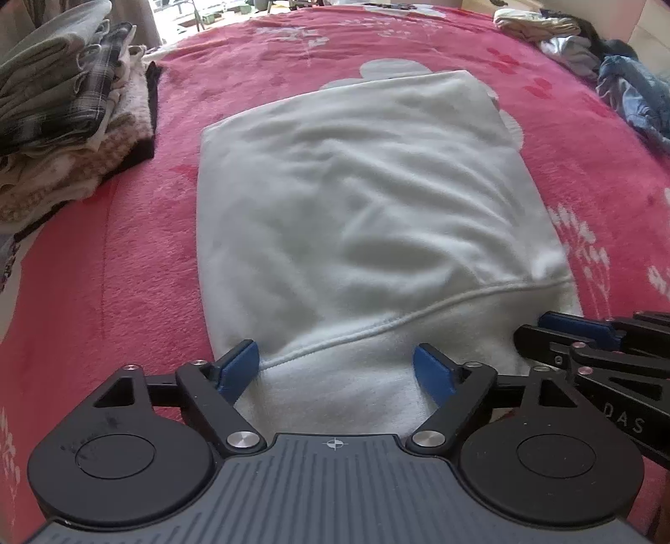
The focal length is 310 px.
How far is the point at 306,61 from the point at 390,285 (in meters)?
0.374

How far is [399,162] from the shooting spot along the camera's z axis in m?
0.205

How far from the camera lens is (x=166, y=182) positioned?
0.253m

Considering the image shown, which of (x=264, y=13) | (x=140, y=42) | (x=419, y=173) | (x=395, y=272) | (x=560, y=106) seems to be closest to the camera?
(x=395, y=272)

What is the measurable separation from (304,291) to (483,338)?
10.1 cm

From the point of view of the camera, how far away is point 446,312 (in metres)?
0.152

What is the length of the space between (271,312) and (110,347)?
0.427ft

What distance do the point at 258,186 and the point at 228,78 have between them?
28.4 cm

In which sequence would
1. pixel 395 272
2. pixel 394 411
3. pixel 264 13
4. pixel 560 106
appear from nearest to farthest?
pixel 394 411 < pixel 395 272 < pixel 560 106 < pixel 264 13

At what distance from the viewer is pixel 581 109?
1.100ft

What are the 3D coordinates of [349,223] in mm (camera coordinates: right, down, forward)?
(7, -32, 192)

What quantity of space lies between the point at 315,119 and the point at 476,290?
7.16 inches

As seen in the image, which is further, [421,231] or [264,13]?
[264,13]

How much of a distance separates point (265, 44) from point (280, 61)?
8.4 centimetres

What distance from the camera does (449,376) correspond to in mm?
106

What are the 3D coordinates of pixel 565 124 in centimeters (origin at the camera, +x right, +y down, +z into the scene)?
(30.4, -20.2, 30.0)

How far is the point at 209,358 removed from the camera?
17.7 cm

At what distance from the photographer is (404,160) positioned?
206mm

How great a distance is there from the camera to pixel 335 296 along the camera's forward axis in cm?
17.4

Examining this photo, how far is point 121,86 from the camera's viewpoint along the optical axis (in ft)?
0.837

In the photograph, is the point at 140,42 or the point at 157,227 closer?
the point at 157,227

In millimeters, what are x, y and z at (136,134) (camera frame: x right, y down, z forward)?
(-213, -150, 259)

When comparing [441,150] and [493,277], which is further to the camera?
[441,150]
